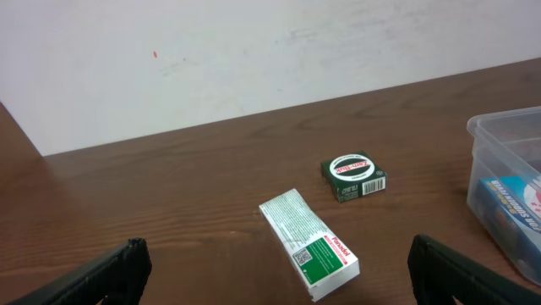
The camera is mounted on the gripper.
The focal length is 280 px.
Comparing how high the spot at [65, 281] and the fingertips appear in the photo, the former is lower.
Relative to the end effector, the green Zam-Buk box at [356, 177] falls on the right.
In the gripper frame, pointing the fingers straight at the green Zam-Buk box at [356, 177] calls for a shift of 10.3 centimetres right and 10.2 centimetres down.
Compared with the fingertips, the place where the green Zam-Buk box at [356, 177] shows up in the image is higher.
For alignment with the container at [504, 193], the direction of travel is right.
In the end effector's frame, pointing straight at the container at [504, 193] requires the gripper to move down.
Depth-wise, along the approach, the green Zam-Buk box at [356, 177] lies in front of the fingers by 21.7 centimetres.
